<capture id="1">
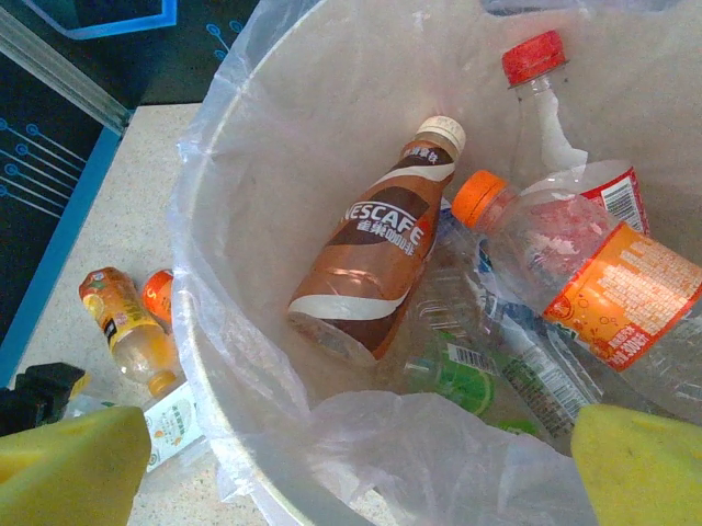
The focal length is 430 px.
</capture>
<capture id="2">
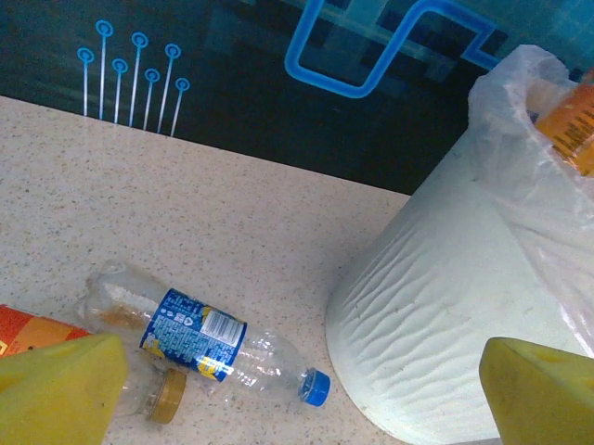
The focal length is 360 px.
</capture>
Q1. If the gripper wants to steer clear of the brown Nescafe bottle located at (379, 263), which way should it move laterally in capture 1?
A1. Left.

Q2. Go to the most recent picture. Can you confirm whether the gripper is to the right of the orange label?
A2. Yes.

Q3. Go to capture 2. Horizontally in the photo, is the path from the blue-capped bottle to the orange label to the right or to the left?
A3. Left.

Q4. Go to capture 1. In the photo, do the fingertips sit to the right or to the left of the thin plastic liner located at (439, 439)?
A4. Left.

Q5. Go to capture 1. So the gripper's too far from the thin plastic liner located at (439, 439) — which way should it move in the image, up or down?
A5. Down.

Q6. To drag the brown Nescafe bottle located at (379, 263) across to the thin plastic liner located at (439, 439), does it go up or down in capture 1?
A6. Down.

